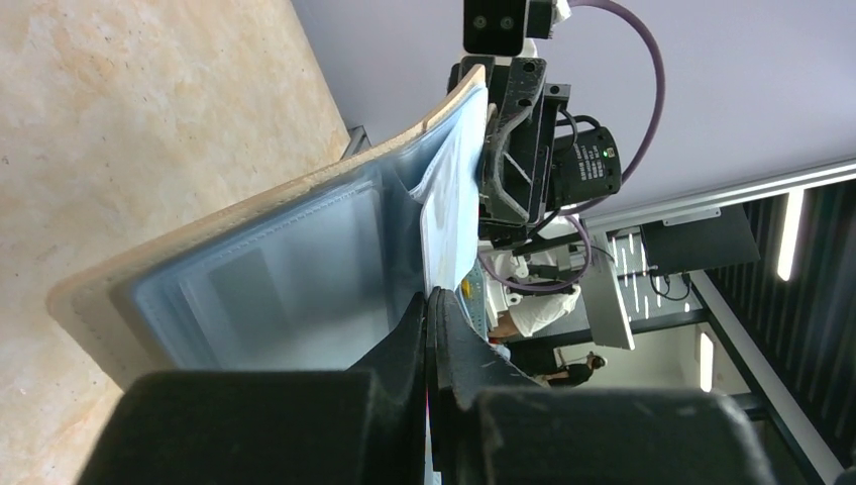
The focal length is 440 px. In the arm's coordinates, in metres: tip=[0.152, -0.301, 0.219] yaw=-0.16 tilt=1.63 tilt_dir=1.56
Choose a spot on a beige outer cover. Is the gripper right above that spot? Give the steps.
Beige outer cover: at (96, 315)
Spot straight below the gripper: (380, 312)
Offset right in the image ≈ -0.062 m
Offset up in the image ≈ -0.041 m
Image right, in the arm's axes = (cos(yaw), sin(yaw)) = (cos(-0.16), sin(-0.16)) = (0.987, -0.159)
Image up, in the arm's axes = (-sin(yaw), cos(yaw)) = (0.159, 0.987)
Move = offset right * image right + offset up * image up = -0.062 * (0.987, -0.159) + (-0.041) * (0.159, 0.987) = (-0.068, -0.031) m
Target = tip + move = (0.152, -0.301) + (-0.068, -0.031) = (0.084, -0.332) m
Length of the move = sqrt((-0.068)^2 + (-0.031)^2) = 0.075 m
Lined up (within 0.02 m)? 0.075 >= 0.02, so no
